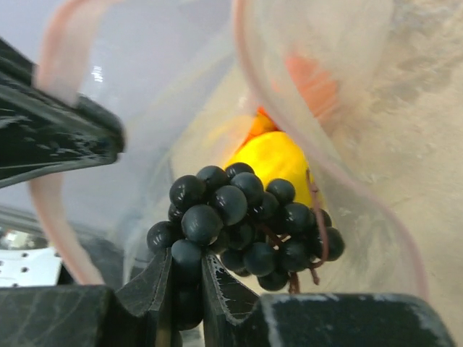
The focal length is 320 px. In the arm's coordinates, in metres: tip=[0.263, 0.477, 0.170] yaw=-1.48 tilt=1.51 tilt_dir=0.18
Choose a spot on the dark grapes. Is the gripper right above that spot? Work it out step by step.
Dark grapes: pixel (242, 224)
Spot straight below the gripper: (188, 254)
Gap right in the picture ≈ 0.019 m
Gap up in the picture ≈ 0.013 m
Picture right, in the arm's axes = (cos(yaw), sin(yaw)) = (cos(-1.48), sin(-1.48)) = (0.091, -0.996)
Picture up, in the arm's axes = (-sin(yaw), cos(yaw)) = (0.996, 0.091)
Move = gap right × picture right + gap up × picture up = 0.019 × (0.091, -0.996) + 0.013 × (0.996, 0.091) = (0.015, -0.018) m
Goal = tip + move = (0.263, 0.477) + (0.015, -0.018) = (0.278, 0.459) m
Length of the move = √(0.015² + (-0.018)²) = 0.023 m
Lined up (within 0.02 m)? 0.023 ≥ 0.02, so no
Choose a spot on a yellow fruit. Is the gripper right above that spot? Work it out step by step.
Yellow fruit: pixel (275, 159)
Spot straight below the gripper: (188, 254)
Gap right in the picture ≈ 0.003 m
Gap up in the picture ≈ 0.105 m
Picture right, in the arm's axes = (cos(yaw), sin(yaw)) = (cos(-1.48), sin(-1.48)) = (0.091, -0.996)
Picture up, in the arm's axes = (-sin(yaw), cos(yaw)) = (0.996, 0.091)
Move = gap right × picture right + gap up × picture up = 0.003 × (0.091, -0.996) + 0.105 × (0.996, 0.091) = (0.105, 0.007) m
Goal = tip + move = (0.263, 0.477) + (0.105, 0.007) = (0.368, 0.484) m
Length of the move = √(0.105² + 0.007²) = 0.105 m
Lined up (within 0.02 m)? 0.105 ≥ 0.02, so no
